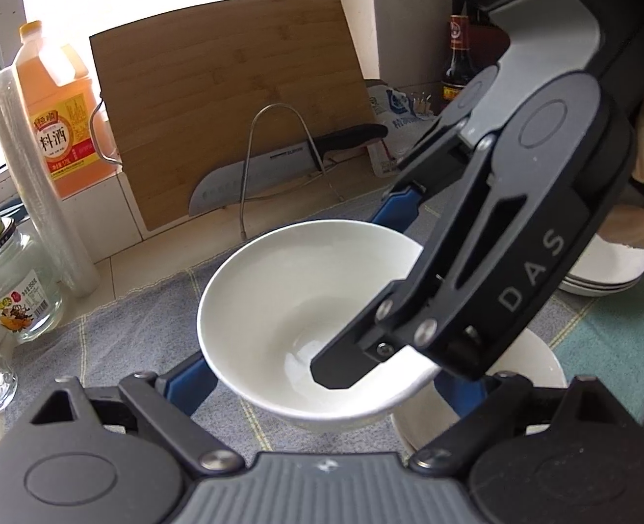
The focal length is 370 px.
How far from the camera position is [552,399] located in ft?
0.260

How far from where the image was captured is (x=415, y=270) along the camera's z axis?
102mm

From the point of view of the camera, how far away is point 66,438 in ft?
0.184

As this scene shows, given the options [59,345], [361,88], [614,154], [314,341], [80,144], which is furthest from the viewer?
[361,88]

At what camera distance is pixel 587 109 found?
2.44 inches

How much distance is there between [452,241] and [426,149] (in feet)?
0.330

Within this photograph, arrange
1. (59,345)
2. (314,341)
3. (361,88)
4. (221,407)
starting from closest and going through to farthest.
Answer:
(314,341) → (221,407) → (59,345) → (361,88)

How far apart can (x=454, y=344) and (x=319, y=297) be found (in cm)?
11.5

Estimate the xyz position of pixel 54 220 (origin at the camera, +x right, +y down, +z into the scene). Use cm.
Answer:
(-31.7, -4.9, 34.6)

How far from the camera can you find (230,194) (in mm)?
434

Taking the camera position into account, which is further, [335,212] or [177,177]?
[335,212]

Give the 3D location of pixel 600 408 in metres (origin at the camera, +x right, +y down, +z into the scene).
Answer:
(0.071, 0.037, 0.067)

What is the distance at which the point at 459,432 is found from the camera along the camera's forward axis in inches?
2.61

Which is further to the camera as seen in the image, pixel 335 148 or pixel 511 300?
pixel 335 148

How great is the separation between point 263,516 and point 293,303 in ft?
0.469

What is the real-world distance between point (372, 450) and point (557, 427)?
20.3 cm

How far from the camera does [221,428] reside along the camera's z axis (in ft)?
0.851

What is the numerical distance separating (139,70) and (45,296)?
0.957 ft

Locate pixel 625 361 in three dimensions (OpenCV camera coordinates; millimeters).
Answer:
(283, 93, 244)

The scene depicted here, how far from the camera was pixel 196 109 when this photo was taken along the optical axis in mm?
391

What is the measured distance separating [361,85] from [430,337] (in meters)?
0.501

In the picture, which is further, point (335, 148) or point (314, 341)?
point (335, 148)

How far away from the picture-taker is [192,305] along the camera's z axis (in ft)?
1.221
